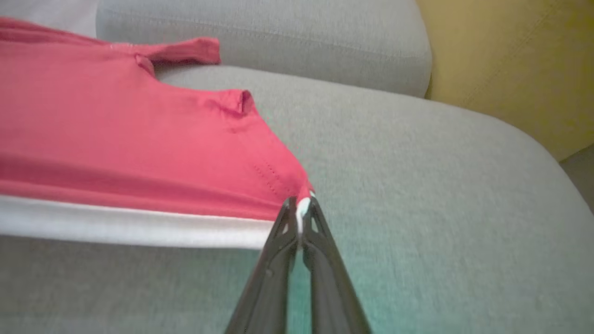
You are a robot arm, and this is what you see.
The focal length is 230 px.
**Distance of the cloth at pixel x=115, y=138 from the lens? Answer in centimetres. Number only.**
14.7

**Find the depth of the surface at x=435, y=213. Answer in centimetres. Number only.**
16.5

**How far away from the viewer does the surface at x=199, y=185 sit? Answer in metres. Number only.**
0.131

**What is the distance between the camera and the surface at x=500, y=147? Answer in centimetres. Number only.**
23.2

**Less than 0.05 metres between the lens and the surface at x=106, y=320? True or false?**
False

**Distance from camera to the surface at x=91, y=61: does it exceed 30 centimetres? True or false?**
False

